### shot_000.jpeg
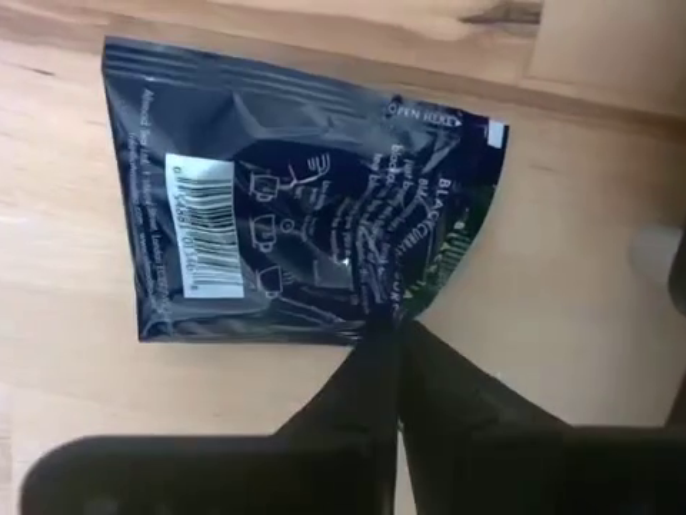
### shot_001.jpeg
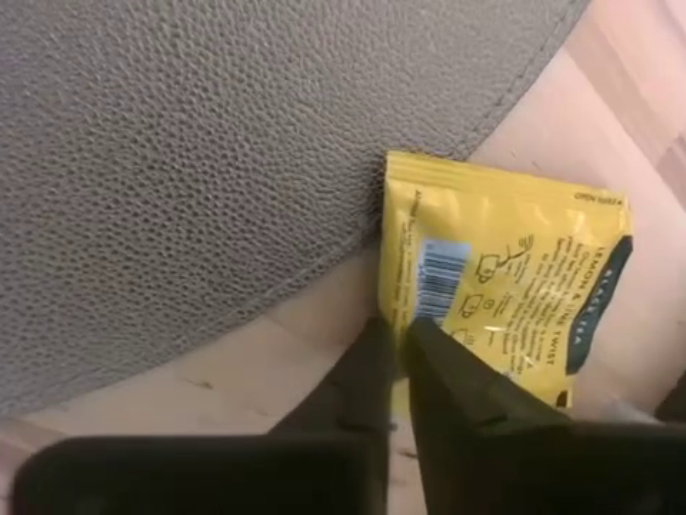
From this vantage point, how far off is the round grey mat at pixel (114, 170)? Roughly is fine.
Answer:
86 millimetres
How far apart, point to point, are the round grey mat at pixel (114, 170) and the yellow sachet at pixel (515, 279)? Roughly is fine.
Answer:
89 millimetres
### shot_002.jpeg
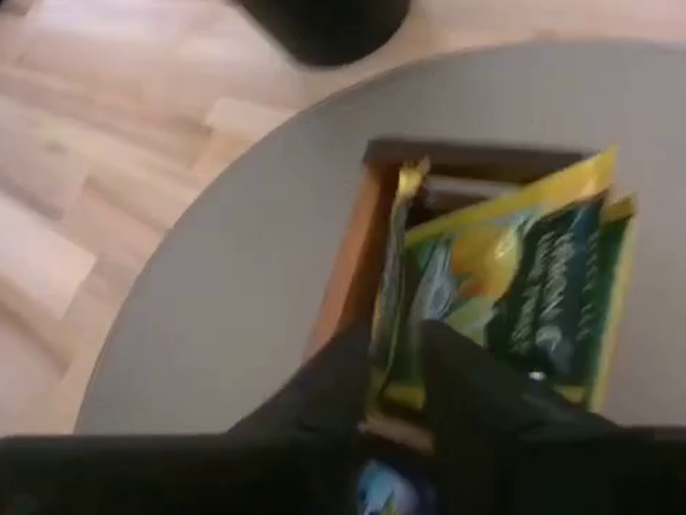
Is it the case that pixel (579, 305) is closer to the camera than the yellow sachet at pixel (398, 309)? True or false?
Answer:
True
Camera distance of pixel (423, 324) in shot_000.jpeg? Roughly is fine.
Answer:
100 millimetres
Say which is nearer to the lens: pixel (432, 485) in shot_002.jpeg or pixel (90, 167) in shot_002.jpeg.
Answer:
Pixel (432, 485) in shot_002.jpeg
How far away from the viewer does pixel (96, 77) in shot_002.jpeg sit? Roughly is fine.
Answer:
340 millimetres
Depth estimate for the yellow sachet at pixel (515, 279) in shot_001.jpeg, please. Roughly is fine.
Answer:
111 millimetres
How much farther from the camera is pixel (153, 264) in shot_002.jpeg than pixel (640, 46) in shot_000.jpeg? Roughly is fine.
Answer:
167 millimetres
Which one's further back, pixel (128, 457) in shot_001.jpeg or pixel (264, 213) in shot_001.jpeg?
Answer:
Pixel (264, 213) in shot_001.jpeg
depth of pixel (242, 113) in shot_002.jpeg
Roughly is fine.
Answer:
270 millimetres
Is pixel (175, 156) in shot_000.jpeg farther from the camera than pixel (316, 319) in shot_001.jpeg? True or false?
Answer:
False
